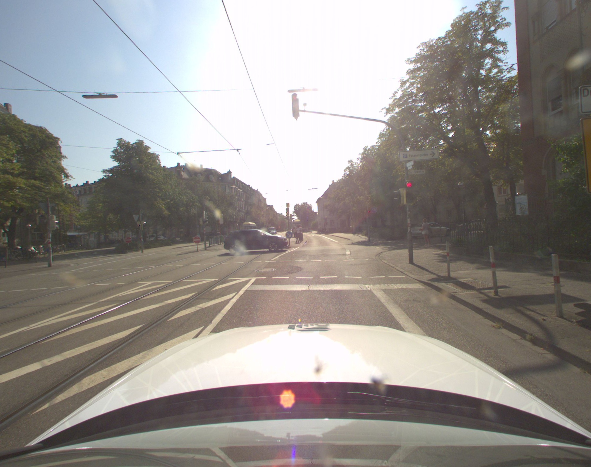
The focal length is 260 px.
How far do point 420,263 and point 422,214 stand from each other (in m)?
55.2

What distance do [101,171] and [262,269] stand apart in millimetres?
31404

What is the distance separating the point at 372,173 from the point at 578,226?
2070 cm

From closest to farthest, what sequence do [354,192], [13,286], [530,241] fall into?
[530,241] < [13,286] < [354,192]

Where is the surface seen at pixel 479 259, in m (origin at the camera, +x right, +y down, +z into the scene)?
(6.30, 0.87, 8.52)

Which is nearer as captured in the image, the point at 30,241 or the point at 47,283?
the point at 47,283

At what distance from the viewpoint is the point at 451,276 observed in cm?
664

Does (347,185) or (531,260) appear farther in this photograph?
(347,185)

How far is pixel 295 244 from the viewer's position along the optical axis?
79.8 feet

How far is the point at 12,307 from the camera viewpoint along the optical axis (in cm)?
612

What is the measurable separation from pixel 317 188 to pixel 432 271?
37.8 metres

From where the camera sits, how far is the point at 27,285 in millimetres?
9702

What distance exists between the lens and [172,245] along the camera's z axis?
3489 cm

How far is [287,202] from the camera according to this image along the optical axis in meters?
23.1

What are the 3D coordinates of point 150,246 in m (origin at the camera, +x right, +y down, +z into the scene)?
(-17.04, 1.44, 31.02)

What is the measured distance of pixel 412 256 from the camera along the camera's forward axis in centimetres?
1124

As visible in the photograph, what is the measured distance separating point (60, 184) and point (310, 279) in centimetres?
3945

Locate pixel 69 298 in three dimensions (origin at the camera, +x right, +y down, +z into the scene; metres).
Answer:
(-5.64, 1.61, 6.71)

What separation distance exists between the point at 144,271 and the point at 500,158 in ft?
71.2

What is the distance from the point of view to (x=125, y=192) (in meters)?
30.9

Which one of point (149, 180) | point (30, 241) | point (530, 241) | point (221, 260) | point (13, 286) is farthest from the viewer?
point (30, 241)

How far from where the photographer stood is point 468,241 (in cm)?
988

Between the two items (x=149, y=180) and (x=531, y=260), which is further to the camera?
(x=149, y=180)
